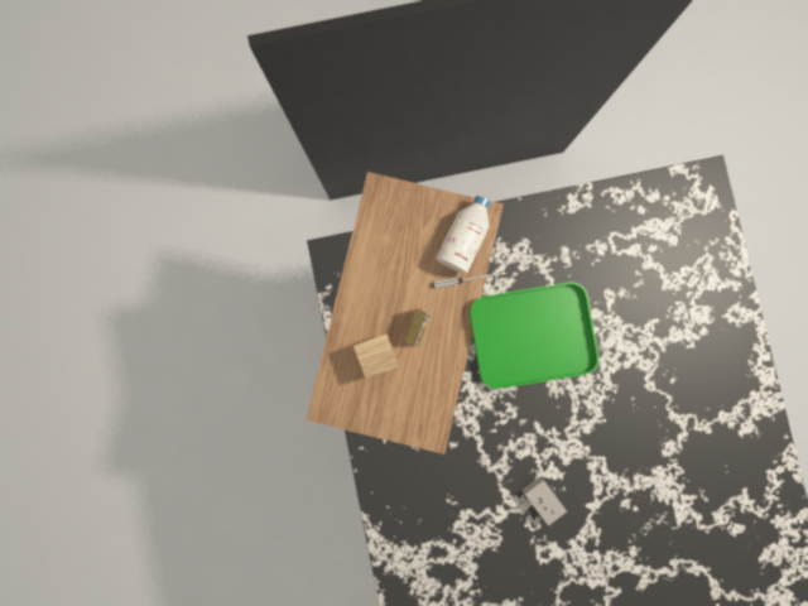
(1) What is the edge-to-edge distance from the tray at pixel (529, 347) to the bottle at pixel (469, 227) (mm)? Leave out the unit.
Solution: 50
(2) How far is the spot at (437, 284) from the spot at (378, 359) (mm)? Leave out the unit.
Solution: 181
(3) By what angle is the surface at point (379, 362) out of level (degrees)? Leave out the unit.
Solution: 0
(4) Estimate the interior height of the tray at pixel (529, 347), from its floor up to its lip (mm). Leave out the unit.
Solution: 19
